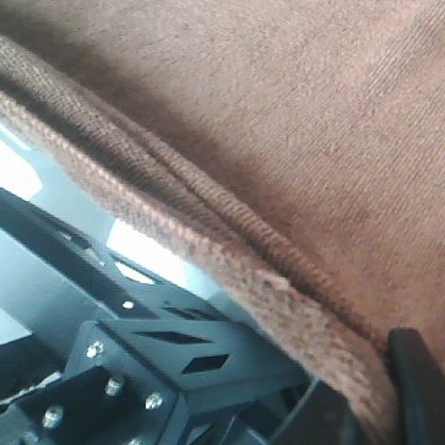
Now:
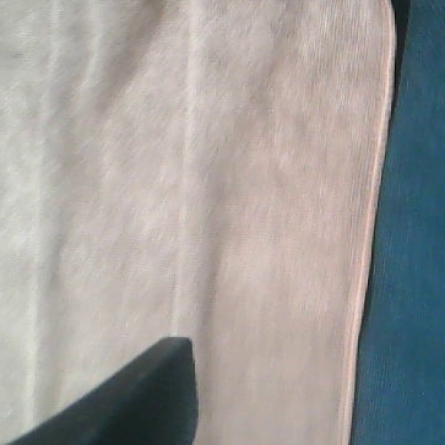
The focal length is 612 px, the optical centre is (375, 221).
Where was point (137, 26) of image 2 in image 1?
out of view
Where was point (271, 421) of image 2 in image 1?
out of view
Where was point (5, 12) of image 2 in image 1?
out of view
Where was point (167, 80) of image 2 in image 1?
out of view
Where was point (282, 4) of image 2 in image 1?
out of view
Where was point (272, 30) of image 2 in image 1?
out of view
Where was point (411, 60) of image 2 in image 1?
out of view
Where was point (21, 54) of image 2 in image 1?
out of view
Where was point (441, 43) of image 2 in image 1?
out of view
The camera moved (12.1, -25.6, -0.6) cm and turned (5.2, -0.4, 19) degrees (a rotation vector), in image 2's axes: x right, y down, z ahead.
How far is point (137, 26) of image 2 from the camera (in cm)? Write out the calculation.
Match in image 1: out of view, so can't triangulate
Depth ≈ 23.3 cm
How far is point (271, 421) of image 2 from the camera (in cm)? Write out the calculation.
Match in image 1: out of view, so can't triangulate
Depth ≈ 24.9 cm
